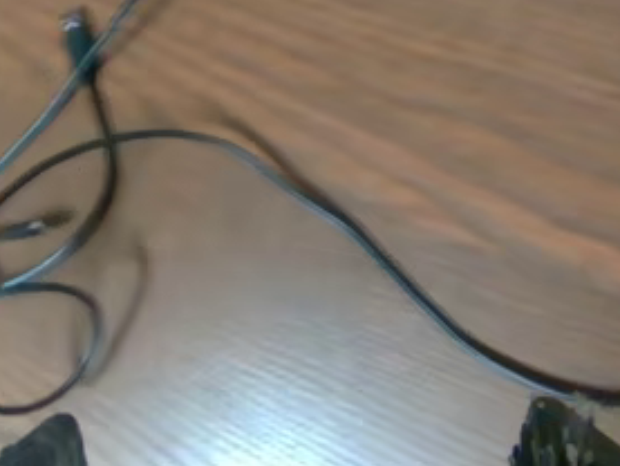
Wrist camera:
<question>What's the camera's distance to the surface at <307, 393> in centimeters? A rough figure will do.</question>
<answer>Its depth is about 35 cm.</answer>
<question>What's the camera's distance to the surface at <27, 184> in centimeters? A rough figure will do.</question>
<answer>Its depth is about 42 cm.</answer>
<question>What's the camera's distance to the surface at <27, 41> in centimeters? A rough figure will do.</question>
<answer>Its depth is about 43 cm.</answer>
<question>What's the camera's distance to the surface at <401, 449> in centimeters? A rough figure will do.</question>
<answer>Its depth is about 33 cm.</answer>
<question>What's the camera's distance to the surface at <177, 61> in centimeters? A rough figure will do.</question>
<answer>Its depth is about 40 cm.</answer>
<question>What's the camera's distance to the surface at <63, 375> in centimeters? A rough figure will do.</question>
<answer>Its depth is about 40 cm.</answer>
